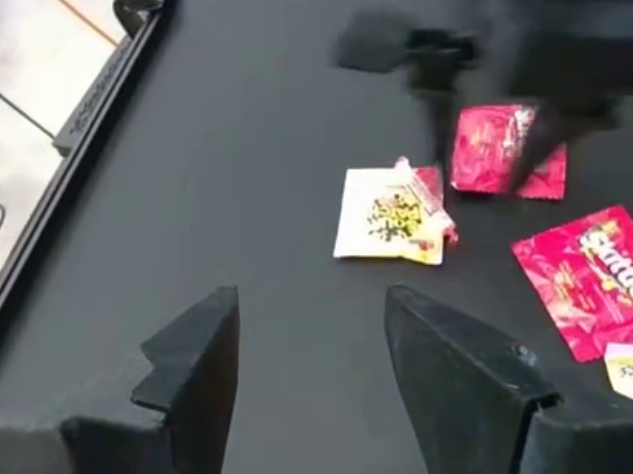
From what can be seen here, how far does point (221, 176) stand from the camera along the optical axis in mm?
449

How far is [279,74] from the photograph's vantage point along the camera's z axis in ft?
1.63

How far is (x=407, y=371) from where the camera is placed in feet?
0.31

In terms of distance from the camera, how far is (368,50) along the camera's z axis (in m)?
0.25

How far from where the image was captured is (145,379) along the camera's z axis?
0.07 metres

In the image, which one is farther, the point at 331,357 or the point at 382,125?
the point at 382,125

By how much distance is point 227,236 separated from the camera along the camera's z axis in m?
0.41

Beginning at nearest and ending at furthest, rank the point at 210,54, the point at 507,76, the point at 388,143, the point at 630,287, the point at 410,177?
1. the point at 507,76
2. the point at 630,287
3. the point at 410,177
4. the point at 388,143
5. the point at 210,54

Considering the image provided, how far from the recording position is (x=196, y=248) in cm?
41.7

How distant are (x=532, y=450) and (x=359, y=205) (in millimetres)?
330

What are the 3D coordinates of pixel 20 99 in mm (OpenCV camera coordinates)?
(-1395, -651, 2211)

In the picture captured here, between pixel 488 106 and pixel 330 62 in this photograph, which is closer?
pixel 488 106

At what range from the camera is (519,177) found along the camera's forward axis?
0.968 feet

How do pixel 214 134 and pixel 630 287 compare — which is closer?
pixel 630 287

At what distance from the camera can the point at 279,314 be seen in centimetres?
36.6

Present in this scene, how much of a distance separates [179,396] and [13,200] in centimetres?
213.2

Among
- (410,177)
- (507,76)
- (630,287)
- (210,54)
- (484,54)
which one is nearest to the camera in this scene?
(507,76)

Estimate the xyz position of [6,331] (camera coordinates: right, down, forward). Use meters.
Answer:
(-0.281, 0.086, 0.427)

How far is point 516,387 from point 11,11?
3.49 meters

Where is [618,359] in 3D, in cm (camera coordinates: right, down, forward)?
(16.6, 6.8, 29.2)

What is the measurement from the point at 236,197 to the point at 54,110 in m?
2.04

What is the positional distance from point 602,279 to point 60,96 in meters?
2.33

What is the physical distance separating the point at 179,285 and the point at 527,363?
14.13 inches
